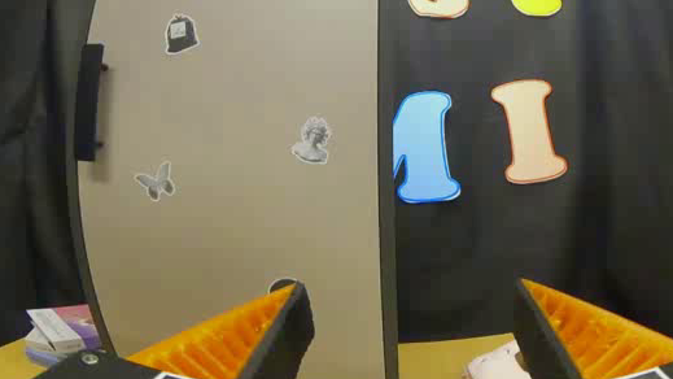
In terms of depth, which comes first from the camera: point (598, 96) or point (140, 133)?

point (140, 133)

Point (234, 79) and point (514, 231): which is further from the camera?

point (514, 231)

What's the depth to point (537, 87)? Give it in millimeters. A rough figure will do.

1034

Please estimate how far point (524, 273) lies from point (234, 79). Give it in millimeters. A rough figure will do.

984

Estimate depth: point (524, 273). Give it in millimeters. A rough figure will do.

1062

